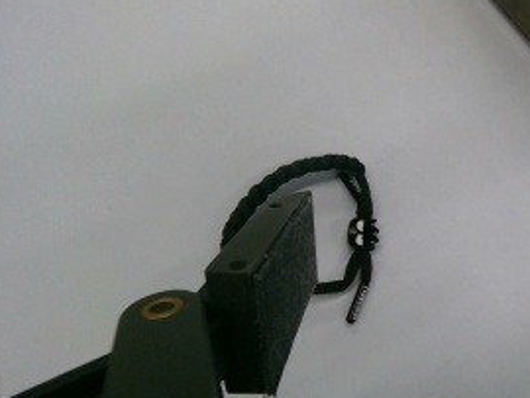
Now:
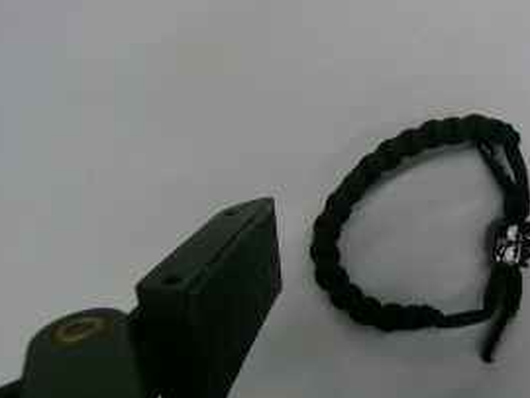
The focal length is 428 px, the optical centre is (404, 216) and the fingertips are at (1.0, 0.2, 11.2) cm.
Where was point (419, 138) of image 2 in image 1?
[292, 170]
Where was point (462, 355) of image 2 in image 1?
[333, 320]
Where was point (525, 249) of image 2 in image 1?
[369, 235]
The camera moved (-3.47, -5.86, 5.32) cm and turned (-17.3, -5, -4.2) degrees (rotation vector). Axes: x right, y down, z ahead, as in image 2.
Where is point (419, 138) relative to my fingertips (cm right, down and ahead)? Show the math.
In image 1: (292, 170)
Lens distortion: small
Corrected for the turn = (292, 170) rotated by (17.3, 5, 4.2) degrees = (332, 25)
Disparity in y = 25 - 138 = -113 px
Pixels from centre = 25 - 216 = -191 px
Depth = (focal length × move down - pixels from centre × move ahead) / disparity = (428 × (-5.86) - (-191) × 5.32) / (-113) = (-2508.08 - (-1016.12)) / (-113) = -1491.96 / (-113) = 13.2 cm
Right of the camera = (x - centre x) × depth / focal length = (419 - 404) × 13.2 / 428 = 0.5 cm
Down from the camera = (y - centre y) × depth / focal length = (138 - 216) × 13.2 / 428 = -2.4 cm
From the fingertips = (right, down, depth) - fingertips = (0.5, -2.4, 13.2) - (1.0, 0.2, 11.2) = (-0.5, -2.6, 2.0) cm
Between the fingers? no
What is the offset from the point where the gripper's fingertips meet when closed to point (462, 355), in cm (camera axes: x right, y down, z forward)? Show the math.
In image 1: (333, 320)
Lens distortion: small
Corrected for the turn = (333, 320) rotated by (17.3, 5, 4.2) degrees = (370, 184)
Disparity in y = 184 - 355 = -171 px
Pixels from centre = 184 - 216 = -32 px
Depth = (focal length × move down - pixels from centre × move ahead) / disparity = (428 × (-5.86) - (-32) × 5.32) / (-171) = (-2508.08 - (-170.24)) / (-171) = -2337.84 / (-171) = 13.7 cm
Right of the camera = (x - centre x) × depth / focal length = (462 - 404) × 13.7 / 428 = 1.9 cm
Down from the camera = (y - centre y) × depth / focal length = (355 - 216) × 13.7 / 428 = 4.4 cm
From the fingertips = (right, down, depth) - fingertips = (1.9, 4.4, 13.7) - (1.0, 0.2, 11.2) = (0.9, 4.2, 2.5) cm
Between the fingers? no
